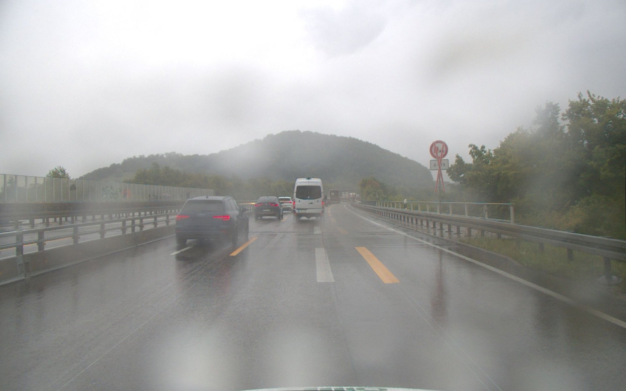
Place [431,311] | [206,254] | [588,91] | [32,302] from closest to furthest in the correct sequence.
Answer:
[32,302] < [206,254] < [431,311] < [588,91]

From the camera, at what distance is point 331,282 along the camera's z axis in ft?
30.2

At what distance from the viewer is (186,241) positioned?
49.9 ft

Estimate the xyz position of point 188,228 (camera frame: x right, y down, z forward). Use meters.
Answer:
(-3.57, 0.94, 14.46)

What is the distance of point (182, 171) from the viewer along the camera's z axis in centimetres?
1454

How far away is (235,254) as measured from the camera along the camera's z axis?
13.5 m

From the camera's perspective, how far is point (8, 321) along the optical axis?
8770 millimetres

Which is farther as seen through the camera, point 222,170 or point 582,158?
point 582,158

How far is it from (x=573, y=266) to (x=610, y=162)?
2257 centimetres

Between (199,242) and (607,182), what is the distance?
23.1 metres

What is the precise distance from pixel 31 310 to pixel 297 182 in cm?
2370

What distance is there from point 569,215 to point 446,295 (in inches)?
221

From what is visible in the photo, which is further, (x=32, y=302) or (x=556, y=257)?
(x=556, y=257)

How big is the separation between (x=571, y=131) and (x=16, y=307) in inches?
1212

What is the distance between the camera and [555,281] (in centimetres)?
1042

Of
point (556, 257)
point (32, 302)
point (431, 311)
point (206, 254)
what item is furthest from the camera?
point (431, 311)

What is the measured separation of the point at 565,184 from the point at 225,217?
20929 mm

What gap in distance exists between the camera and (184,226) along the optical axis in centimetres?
1450

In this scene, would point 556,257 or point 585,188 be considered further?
point 585,188

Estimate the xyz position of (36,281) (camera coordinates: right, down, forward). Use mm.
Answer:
(-5080, 1526, 9505)

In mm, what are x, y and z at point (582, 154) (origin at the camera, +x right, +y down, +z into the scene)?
(13971, -1888, 27839)

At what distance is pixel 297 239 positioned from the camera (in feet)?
105

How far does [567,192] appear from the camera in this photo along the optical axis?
30.9m
